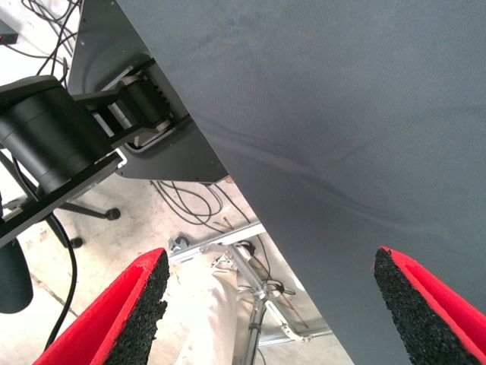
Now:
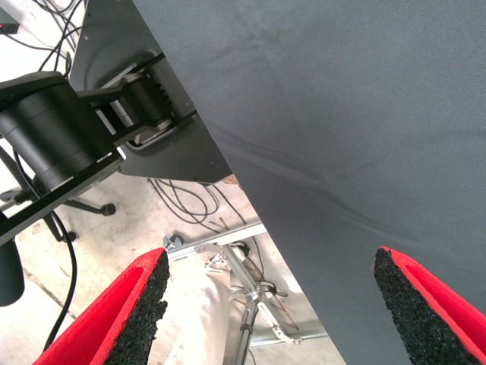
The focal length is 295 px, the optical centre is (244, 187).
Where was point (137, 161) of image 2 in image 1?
[138, 164]
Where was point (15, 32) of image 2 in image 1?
[14, 42]
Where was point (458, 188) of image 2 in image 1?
[451, 168]
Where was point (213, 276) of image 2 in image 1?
[219, 276]
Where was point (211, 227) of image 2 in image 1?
[216, 228]
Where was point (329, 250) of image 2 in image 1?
[324, 239]
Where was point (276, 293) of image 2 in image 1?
[283, 291]
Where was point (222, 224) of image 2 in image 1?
[226, 224]
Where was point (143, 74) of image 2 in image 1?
[140, 76]
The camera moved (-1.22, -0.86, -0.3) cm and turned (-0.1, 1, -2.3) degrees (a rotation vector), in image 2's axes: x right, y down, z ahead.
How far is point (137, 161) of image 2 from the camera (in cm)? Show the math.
Same point in image 1: (138, 164)
Lens distortion: small
Corrected for the turn = (138, 164) rotated by (0.1, -1, 2.3) degrees = (133, 159)
Shift in x = 133 - 137 = -4 px, too small to triangulate
Depth by eye ≈ 96.3 cm
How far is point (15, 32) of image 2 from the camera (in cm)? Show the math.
Same point in image 1: (14, 42)
Lens distortion: small
Corrected for the turn = (14, 42) rotated by (0.1, -1, 2.3) degrees = (12, 30)
Shift in x = 12 - 15 = -3 px, too small to triangulate
Depth by eye ≈ 116.2 cm
